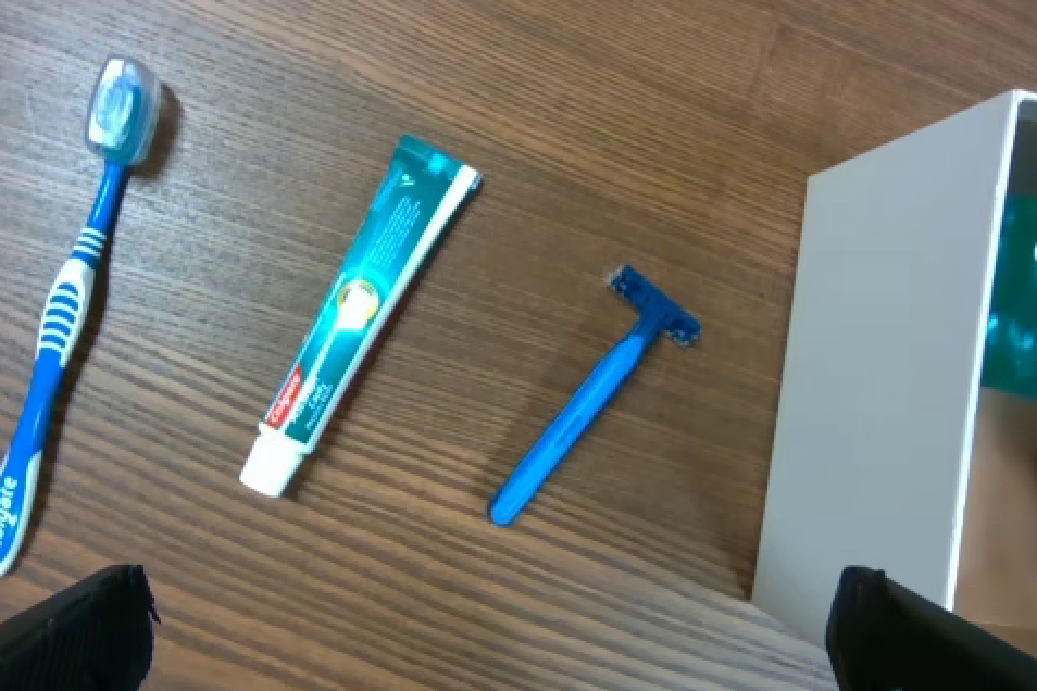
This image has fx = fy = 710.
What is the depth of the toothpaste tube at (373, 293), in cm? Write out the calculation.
Actual size ≈ 14.0 cm
Edge pixels: (273, 494), (442, 155)
Size in pixels = √((442 - 273)² + (494 - 155)²) = 379 px
Distance = focal length × actual size / size in pixels = 710 × 14.0 / 379 = 26.2 cm
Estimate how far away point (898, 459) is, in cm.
21.4
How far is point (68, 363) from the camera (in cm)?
25.4
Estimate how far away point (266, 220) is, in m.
0.266
